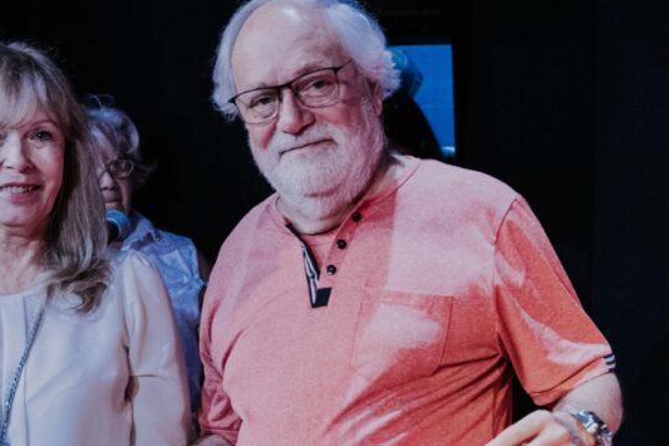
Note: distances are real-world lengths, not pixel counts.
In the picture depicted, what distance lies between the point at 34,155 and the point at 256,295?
1.35 ft

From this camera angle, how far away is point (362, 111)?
1448 mm

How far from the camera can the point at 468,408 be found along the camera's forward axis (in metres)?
1.35

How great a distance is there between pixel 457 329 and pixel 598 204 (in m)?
1.43

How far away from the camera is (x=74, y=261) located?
62.8 inches

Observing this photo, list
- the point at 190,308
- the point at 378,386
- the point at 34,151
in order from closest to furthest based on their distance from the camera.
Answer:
the point at 378,386 → the point at 34,151 → the point at 190,308

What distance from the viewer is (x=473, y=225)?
1359 millimetres

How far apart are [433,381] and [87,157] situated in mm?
651

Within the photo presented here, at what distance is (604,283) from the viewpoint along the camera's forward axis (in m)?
2.65

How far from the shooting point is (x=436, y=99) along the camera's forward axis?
2984 mm

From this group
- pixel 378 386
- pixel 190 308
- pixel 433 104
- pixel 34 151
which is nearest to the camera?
pixel 378 386

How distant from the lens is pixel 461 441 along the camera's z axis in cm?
133

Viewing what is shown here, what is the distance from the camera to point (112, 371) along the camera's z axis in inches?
59.5

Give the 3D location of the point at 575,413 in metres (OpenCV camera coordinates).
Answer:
(0.27, 0.22, 1.25)

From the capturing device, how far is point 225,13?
2.43m

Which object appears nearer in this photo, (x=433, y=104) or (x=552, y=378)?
(x=552, y=378)

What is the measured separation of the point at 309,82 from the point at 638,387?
1524 mm

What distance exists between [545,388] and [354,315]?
244 mm

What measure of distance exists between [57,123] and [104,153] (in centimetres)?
68

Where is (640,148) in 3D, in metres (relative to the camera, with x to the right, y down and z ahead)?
(0.70, -0.17, 2.63)

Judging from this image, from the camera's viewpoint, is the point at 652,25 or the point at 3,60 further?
the point at 652,25

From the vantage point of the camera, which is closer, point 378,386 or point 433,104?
point 378,386

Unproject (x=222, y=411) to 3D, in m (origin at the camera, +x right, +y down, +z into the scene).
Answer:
(-0.16, 0.26, 1.51)
